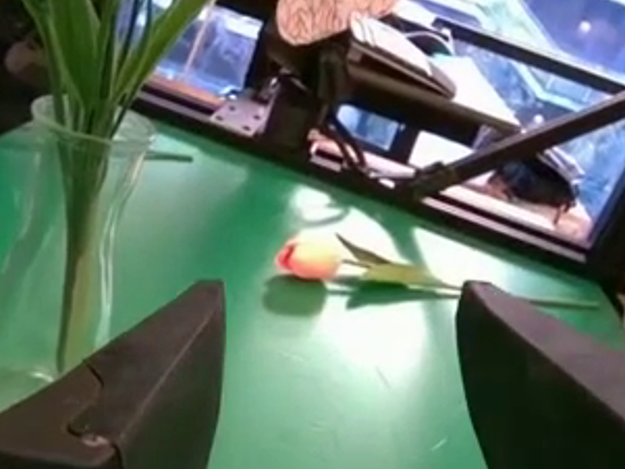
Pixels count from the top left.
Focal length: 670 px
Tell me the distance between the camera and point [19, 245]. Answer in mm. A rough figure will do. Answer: roughly 274 millimetres
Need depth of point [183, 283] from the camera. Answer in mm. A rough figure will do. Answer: roughly 464 millimetres
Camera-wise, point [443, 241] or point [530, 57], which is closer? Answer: point [443, 241]
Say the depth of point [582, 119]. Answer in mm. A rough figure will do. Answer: roughly 674 millimetres
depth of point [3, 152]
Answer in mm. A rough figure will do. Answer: roughly 539 millimetres
